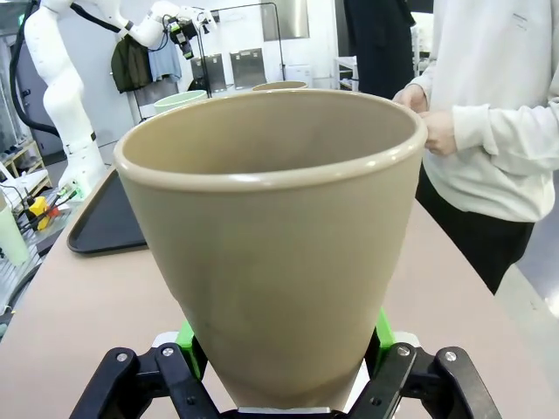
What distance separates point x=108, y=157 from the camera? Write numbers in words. three hundred eighty-five centimetres
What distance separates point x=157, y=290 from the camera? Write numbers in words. thirty-four centimetres
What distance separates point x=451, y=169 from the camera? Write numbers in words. fifty-four centimetres
